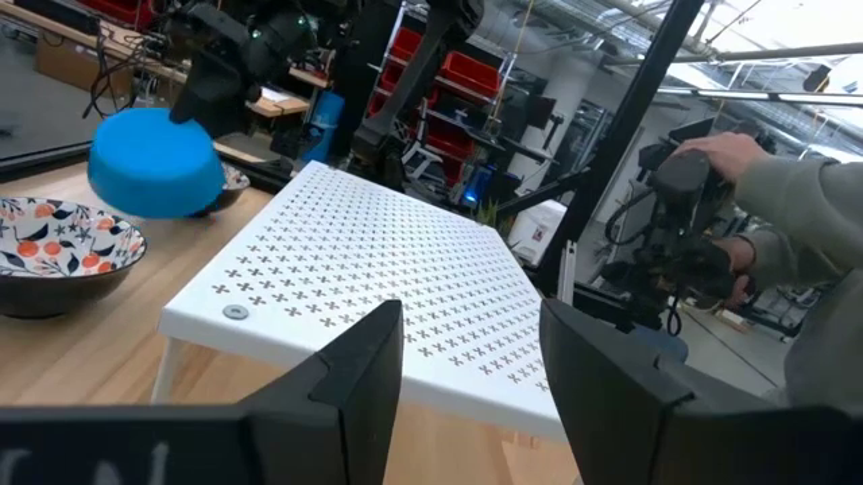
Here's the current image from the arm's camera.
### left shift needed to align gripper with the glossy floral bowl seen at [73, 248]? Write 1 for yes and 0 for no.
1

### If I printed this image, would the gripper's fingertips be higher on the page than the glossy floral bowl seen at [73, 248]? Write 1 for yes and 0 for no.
0

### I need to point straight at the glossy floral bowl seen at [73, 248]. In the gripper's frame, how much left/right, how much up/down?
left 11.7 inches and down 2.5 inches

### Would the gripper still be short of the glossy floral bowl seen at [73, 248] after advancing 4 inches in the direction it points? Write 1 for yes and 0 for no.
1

